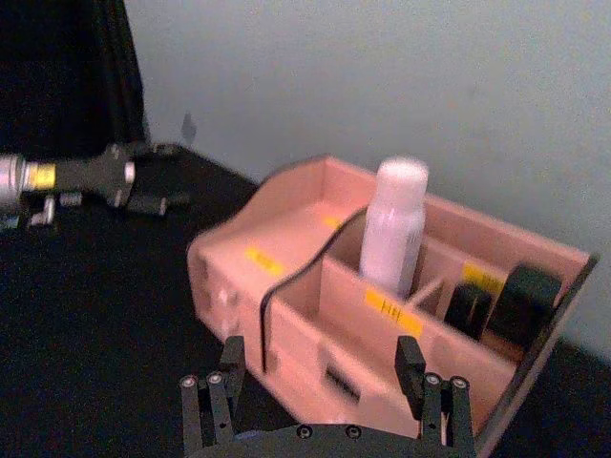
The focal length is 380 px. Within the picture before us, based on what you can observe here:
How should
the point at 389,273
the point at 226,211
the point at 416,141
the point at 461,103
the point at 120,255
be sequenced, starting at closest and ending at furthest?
the point at 389,273 < the point at 461,103 < the point at 416,141 < the point at 120,255 < the point at 226,211

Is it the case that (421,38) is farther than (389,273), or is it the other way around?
(421,38)

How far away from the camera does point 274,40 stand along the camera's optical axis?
0.554 metres

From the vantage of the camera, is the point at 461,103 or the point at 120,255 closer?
the point at 461,103

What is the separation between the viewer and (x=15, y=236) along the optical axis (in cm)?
50.7

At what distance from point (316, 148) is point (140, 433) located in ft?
1.388

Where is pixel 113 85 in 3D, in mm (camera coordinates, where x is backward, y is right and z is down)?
(-881, -449, -340)

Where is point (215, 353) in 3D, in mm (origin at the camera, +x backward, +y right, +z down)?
(-356, -83, 118)

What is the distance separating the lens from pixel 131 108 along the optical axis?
924 millimetres

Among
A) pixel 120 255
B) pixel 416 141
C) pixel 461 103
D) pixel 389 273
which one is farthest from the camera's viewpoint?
pixel 120 255

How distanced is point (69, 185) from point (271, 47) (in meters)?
0.358

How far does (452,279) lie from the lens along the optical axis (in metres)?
0.298

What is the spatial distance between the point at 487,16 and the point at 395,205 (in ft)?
0.744

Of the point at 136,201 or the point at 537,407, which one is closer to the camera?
the point at 537,407

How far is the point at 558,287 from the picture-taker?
22.5 cm

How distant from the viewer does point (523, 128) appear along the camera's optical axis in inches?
14.09

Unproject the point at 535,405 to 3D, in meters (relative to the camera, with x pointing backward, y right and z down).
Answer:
(-0.318, 0.198, 0.151)

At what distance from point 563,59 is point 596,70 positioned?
2.6 centimetres

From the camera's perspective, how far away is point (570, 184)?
0.346 m

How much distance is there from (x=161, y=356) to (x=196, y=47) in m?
0.589

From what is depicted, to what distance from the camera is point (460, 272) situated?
291 mm

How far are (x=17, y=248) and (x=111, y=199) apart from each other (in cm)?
23.4

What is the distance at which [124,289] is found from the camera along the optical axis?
1.408ft
